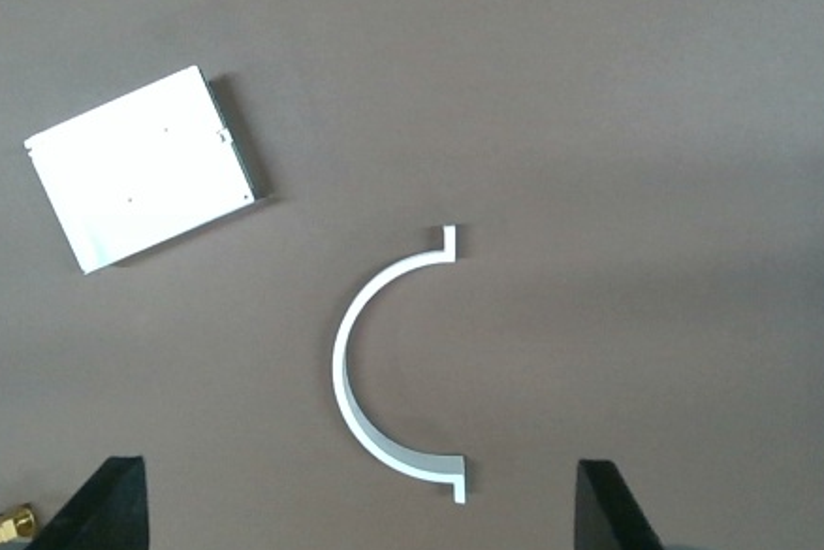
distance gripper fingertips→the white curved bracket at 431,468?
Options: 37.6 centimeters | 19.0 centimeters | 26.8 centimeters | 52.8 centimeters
37.6 centimeters
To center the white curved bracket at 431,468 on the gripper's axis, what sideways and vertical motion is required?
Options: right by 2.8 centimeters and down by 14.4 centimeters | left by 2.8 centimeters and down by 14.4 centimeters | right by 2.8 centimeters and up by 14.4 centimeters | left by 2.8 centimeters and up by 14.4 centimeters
right by 2.8 centimeters and down by 14.4 centimeters
